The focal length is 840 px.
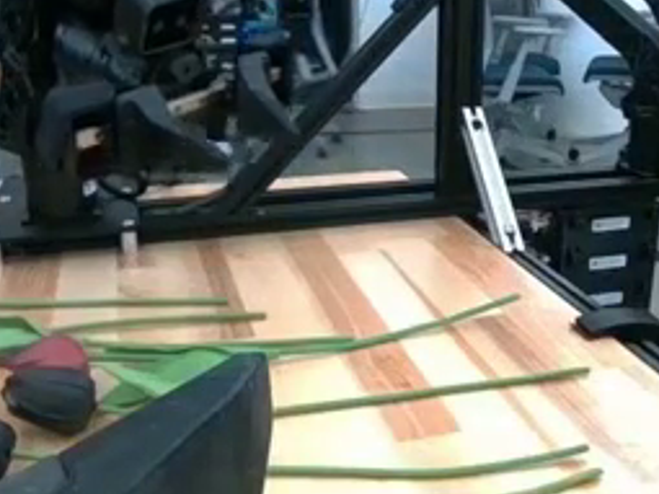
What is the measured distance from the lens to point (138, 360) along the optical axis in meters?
0.589

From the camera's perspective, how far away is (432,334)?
0.608 m

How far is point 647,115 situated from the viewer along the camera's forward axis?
89.1cm

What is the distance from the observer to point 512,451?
1.511 feet

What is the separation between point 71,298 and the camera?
0.697 metres

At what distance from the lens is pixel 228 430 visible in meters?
0.092

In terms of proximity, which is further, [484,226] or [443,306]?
[484,226]

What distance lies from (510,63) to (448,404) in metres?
3.202

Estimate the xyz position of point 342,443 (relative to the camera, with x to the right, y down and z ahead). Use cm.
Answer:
(0.9, 11.2, 48.0)

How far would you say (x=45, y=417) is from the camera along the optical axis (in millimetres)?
467

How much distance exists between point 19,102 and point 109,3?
0.123 m

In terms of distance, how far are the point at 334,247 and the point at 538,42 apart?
9.756 feet

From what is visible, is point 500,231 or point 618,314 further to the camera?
point 500,231

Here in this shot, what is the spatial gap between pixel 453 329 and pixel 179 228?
321 millimetres

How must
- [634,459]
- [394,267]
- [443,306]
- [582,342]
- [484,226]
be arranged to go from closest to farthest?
[634,459] < [582,342] < [443,306] < [394,267] < [484,226]

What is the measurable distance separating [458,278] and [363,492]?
0.312 meters

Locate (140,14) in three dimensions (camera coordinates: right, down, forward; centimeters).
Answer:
(-12.4, -15.6, 58.2)

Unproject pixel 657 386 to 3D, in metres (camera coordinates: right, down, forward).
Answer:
(0.213, 0.091, 0.521)

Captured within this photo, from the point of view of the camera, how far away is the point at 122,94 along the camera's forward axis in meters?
0.584

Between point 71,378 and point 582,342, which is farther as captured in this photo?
point 582,342

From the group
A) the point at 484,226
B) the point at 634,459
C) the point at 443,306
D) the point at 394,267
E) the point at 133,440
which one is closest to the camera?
the point at 133,440

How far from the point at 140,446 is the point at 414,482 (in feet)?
1.248

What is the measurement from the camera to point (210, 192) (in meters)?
0.856
